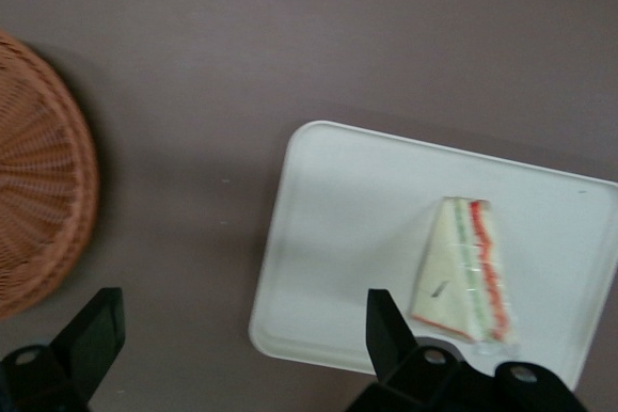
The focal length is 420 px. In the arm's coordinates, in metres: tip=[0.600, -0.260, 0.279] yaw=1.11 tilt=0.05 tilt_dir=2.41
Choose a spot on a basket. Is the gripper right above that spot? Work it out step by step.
Basket: at (16, 172)
Going straight down, the gripper lands at: (262, 181)
Offset right in the picture ≈ -0.248 m
Offset up in the picture ≈ 0.015 m
Picture right, in the arm's axes = (cos(yaw), sin(yaw)) = (cos(1.11), sin(1.11)) = (0.445, 0.896)
Picture up, in the arm's axes = (-sin(yaw), cos(yaw)) = (-0.896, 0.445)
Move = offset right * picture right + offset up * picture up = -0.248 * (0.445, 0.896) + 0.015 * (-0.896, 0.445) = (-0.124, -0.216) m
New position = tip + move = (0.600, -0.260) + (-0.124, -0.216) = (0.476, -0.476) m
Length of the move = sqrt((-0.124)^2 + (-0.216)^2) = 0.249 m
Lined up (within 0.02 m)? 0.249 >= 0.02, so no
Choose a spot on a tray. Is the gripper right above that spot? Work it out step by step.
Tray: at (360, 190)
Going straight down, the gripper lands at: (262, 181)
Offset right in the picture ≈ 0.103 m
Offset up in the picture ≈ -0.011 m
Picture right, in the arm's axes = (cos(yaw), sin(yaw)) = (cos(1.11), sin(1.11)) = (0.445, 0.896)
Picture up, in the arm's axes = (-sin(yaw), cos(yaw)) = (-0.896, 0.445)
Move = offset right * picture right + offset up * picture up = 0.103 * (0.445, 0.896) + (-0.011) * (-0.896, 0.445) = (0.056, 0.087) m
New position = tip + move = (0.600, -0.260) + (0.056, 0.087) = (0.656, -0.173) m
Length of the move = sqrt(0.056^2 + 0.087^2) = 0.103 m
Lined up (within 0.02 m)? 0.103 >= 0.02, so no
